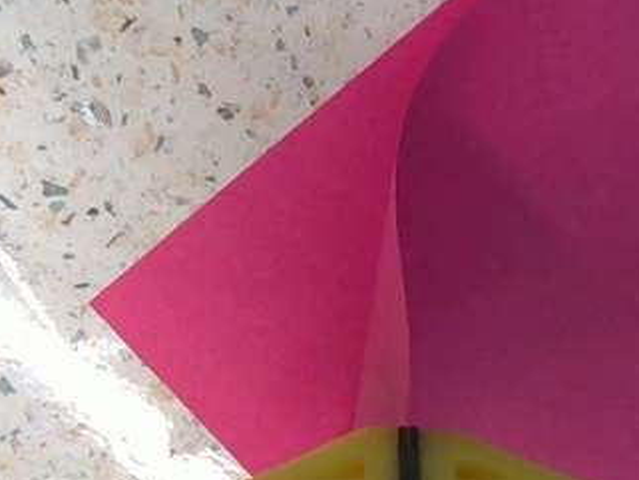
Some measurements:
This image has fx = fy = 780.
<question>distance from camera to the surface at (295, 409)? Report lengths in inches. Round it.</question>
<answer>5</answer>
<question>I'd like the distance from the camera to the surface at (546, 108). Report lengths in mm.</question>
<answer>124</answer>
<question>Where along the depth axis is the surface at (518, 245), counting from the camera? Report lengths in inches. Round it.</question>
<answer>5</answer>
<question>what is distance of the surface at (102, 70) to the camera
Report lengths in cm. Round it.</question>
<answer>12</answer>
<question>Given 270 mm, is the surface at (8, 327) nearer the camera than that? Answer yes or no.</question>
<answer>yes</answer>
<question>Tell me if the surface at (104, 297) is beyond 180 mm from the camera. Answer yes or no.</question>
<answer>no</answer>
